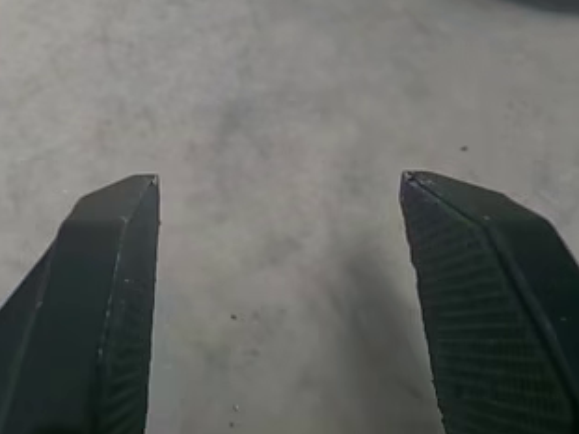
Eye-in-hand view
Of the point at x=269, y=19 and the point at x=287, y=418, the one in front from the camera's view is the point at x=287, y=418.
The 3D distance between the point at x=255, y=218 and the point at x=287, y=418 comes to 3.1 cm.
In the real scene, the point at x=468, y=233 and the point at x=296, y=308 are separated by 2.4 cm, point to point.
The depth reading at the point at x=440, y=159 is 11.2 cm.
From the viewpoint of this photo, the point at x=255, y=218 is 11.0 cm away.
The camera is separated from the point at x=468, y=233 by 8.9 cm.
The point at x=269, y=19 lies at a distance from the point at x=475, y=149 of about 4.8 cm.
